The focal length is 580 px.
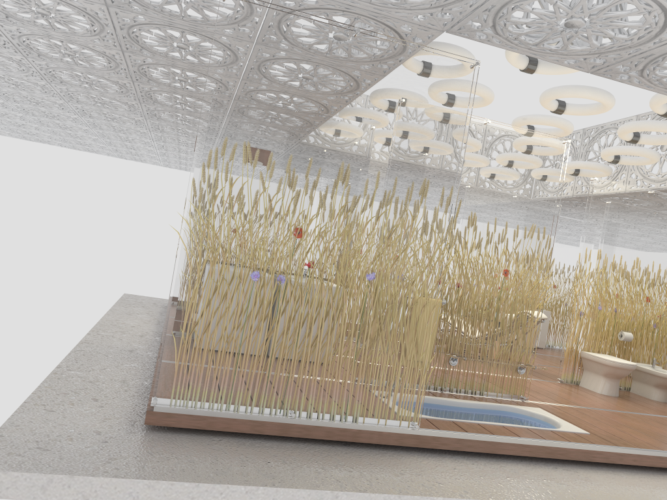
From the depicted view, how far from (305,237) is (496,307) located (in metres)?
2.56

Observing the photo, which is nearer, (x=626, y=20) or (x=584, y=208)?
(x=626, y=20)

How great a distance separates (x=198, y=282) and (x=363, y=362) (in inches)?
47.6

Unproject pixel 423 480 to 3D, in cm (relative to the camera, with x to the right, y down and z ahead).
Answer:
(55, 141, 353)

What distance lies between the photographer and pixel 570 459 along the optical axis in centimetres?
434

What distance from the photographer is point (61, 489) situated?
2803 mm

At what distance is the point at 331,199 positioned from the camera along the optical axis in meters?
3.79

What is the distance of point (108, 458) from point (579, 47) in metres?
3.95

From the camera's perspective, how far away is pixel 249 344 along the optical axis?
3684 mm

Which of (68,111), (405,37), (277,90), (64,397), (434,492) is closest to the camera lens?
(434,492)

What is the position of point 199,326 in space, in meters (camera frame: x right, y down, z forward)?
(-0.83, 0.48, 3.60)

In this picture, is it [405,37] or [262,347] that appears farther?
[405,37]

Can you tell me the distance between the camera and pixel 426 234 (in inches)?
156

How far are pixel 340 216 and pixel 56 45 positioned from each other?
4187 millimetres

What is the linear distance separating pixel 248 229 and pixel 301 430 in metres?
1.37

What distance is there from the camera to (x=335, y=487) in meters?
3.21

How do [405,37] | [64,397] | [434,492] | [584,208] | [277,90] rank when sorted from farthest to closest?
1. [584,208]
2. [405,37]
3. [64,397]
4. [277,90]
5. [434,492]

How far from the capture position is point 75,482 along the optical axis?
2819mm

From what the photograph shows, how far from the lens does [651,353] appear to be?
7511 millimetres

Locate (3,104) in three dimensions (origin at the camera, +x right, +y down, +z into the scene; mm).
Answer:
(-5939, -2621, 10398)

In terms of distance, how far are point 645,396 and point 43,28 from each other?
7.93 meters

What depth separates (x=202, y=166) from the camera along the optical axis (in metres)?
3.57

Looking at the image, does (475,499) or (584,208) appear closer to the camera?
(475,499)
